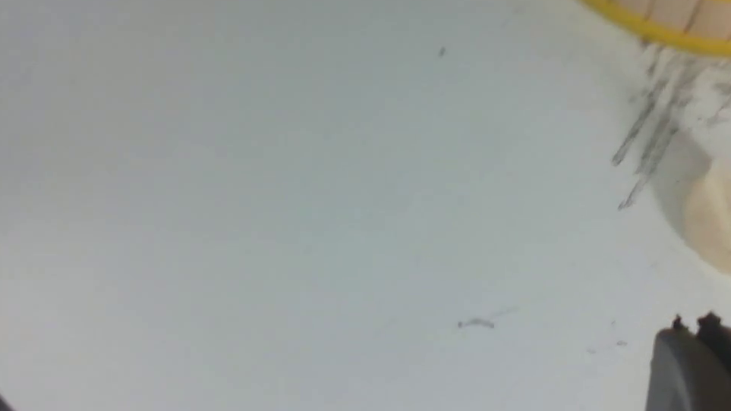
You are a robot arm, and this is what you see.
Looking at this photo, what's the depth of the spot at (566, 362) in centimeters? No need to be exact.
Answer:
29 cm.
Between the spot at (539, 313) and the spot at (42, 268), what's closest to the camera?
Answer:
The spot at (539, 313).
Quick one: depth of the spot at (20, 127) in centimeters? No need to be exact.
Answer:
39 cm.
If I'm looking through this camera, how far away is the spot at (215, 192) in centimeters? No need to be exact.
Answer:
35 cm.
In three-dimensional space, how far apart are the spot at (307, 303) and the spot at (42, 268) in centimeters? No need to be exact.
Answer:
14 cm.
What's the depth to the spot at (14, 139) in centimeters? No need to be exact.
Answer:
39 cm.
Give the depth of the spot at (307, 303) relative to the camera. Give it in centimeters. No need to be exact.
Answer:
33 cm.
